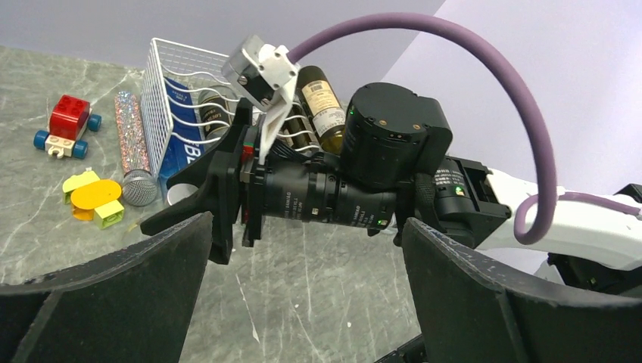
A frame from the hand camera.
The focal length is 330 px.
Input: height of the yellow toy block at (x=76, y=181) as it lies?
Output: 3.2 cm
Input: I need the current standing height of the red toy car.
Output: 6.8 cm
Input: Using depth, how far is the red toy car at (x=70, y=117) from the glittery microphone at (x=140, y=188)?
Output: 14.3 cm
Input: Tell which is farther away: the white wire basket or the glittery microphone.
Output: the white wire basket
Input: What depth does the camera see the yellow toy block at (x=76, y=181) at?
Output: 45.5 cm
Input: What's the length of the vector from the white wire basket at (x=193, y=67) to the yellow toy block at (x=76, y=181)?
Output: 38.1 cm
